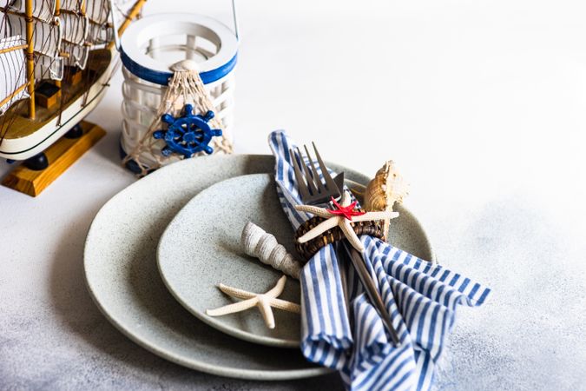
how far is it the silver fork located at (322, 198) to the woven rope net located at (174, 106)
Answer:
15.4 centimetres.
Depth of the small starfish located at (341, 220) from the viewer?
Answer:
83.4 centimetres.
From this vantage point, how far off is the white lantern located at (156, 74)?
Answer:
92.4 centimetres.
